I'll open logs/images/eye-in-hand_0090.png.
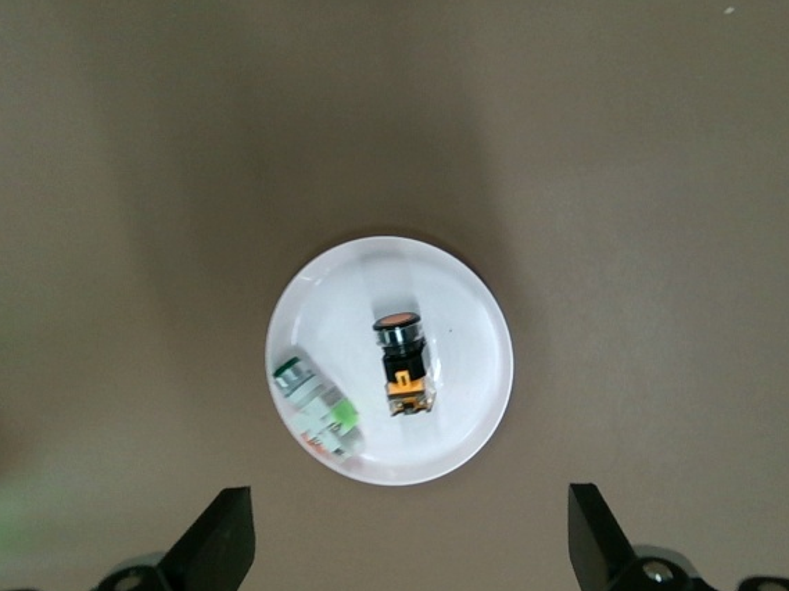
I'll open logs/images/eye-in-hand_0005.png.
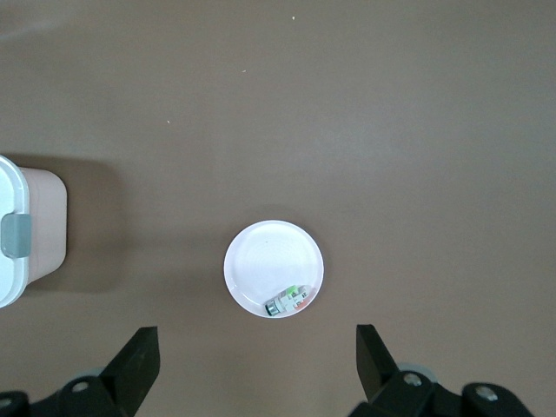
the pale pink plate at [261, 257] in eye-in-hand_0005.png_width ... 18 centimeters
